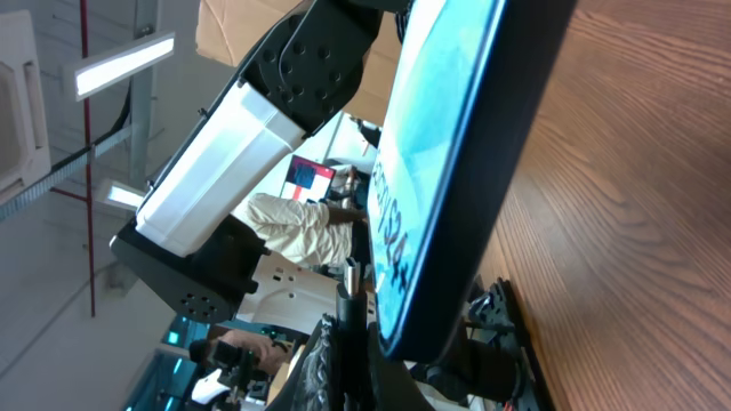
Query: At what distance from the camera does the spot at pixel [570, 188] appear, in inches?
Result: 19.9 in
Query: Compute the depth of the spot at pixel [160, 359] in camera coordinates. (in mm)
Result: 3697 mm
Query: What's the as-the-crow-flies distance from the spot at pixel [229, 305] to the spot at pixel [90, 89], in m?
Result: 2.471 m
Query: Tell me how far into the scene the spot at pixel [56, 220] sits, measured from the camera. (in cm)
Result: 308.2 cm
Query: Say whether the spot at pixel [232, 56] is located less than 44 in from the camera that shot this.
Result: yes
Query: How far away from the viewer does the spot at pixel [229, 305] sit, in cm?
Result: 34.9 cm
